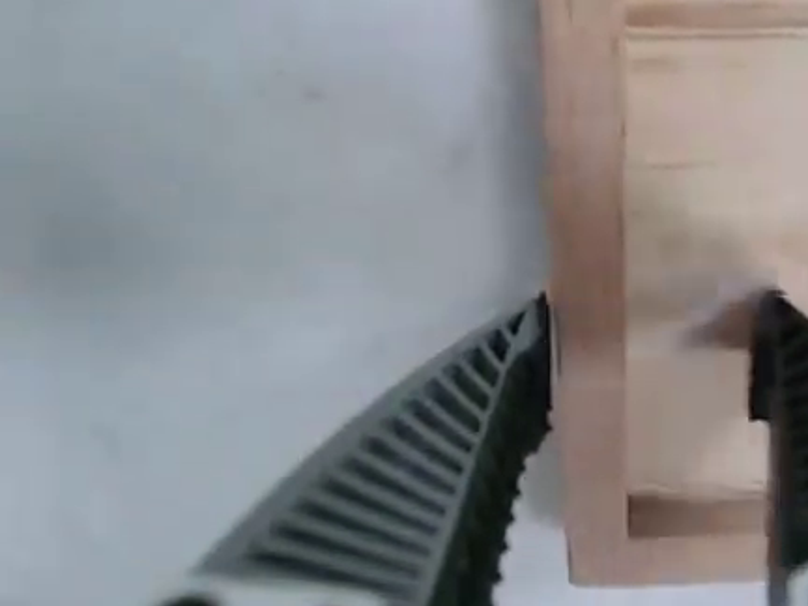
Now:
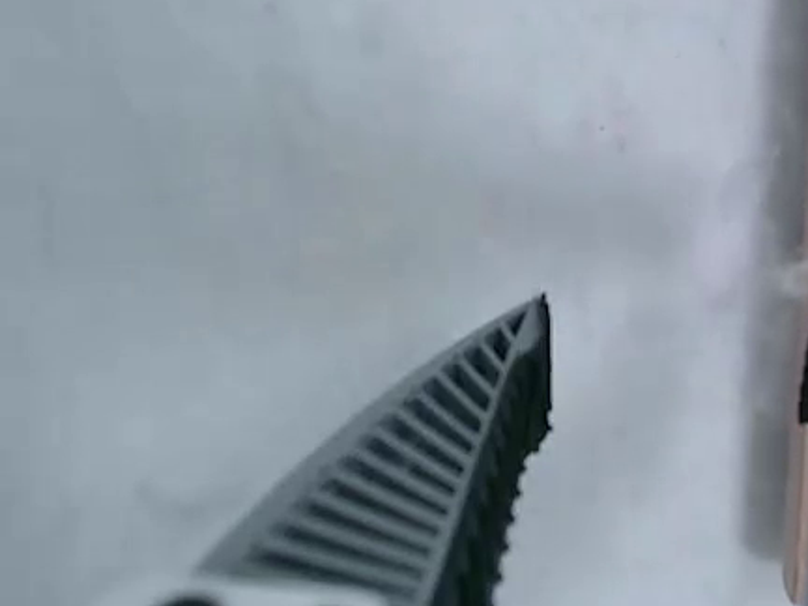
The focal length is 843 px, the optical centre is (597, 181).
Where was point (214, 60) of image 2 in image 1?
out of view
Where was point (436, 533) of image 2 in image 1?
on the gripper
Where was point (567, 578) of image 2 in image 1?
hidden
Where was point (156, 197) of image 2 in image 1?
out of view
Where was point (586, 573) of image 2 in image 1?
hidden
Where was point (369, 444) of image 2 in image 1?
on the gripper
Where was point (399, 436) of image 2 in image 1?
on the gripper
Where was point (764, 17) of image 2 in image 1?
out of view
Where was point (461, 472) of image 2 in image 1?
on the gripper
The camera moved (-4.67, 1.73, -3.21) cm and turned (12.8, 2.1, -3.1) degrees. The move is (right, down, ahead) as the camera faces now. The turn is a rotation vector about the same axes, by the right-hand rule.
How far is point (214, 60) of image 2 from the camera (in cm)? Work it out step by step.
Match in image 1: out of view, so can't triangulate
Depth ≈ 14.3 cm
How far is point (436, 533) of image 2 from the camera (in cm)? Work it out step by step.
Match in image 1: it moves with the camera, so can't triangulate
Depth ≈ 8.2 cm
